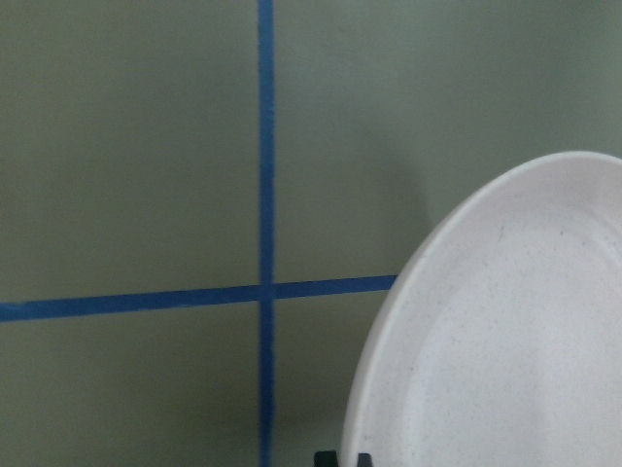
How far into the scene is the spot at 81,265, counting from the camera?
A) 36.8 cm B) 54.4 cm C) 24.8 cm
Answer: C
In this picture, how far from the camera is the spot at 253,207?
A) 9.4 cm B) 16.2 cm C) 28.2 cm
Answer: C
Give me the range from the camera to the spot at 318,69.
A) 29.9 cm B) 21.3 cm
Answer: A
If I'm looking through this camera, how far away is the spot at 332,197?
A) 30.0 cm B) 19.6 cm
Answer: A
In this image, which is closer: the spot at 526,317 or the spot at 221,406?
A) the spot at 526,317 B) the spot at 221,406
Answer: A
